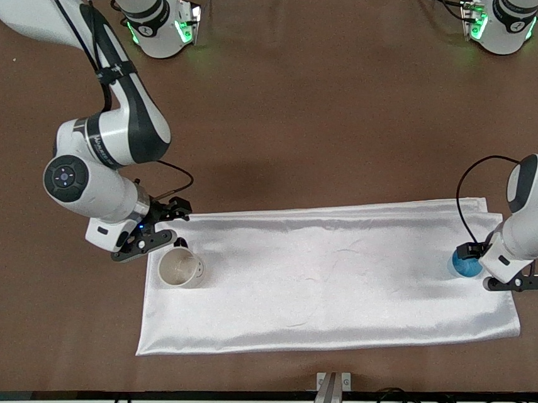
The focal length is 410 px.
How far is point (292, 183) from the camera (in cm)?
112.4
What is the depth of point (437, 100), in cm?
120.1
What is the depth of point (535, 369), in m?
0.95
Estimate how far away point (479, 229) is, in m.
1.06
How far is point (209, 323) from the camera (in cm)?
100.6
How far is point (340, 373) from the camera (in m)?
0.95
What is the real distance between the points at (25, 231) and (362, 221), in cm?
89.4
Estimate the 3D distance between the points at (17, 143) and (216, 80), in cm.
59.1
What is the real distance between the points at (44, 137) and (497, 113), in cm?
130.6
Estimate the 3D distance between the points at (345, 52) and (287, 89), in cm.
21.3
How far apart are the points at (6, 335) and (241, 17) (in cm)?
108.0
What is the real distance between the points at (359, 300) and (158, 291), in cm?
49.7
